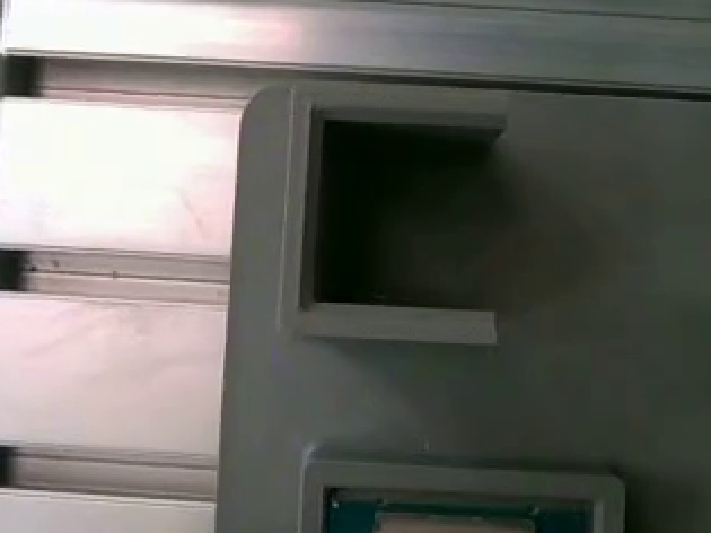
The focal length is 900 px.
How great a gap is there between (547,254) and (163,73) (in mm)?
87

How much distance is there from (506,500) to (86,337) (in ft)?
0.29

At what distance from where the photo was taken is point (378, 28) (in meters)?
0.18

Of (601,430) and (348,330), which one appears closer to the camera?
(348,330)

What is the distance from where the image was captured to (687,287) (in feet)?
0.57

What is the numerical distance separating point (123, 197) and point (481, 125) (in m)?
0.08

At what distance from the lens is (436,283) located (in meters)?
0.17

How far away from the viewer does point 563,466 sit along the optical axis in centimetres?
17.3

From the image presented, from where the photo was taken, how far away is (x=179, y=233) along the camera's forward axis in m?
0.18

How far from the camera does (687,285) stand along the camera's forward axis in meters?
0.17

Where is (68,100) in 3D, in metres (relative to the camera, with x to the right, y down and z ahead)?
(-0.059, -0.034, 0.184)

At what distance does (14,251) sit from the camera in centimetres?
18.7

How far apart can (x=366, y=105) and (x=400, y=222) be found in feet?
0.13

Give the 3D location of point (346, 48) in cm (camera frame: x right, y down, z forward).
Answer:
(-0.2, -4.4, 18.2)

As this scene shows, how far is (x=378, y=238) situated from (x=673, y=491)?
0.07m

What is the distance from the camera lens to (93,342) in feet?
0.60

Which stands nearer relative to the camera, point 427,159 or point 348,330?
point 348,330

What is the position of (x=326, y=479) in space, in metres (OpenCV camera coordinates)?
(-0.005, 0.038, 0.162)

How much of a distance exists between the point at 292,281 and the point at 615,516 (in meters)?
0.07

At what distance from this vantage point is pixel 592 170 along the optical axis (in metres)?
0.17
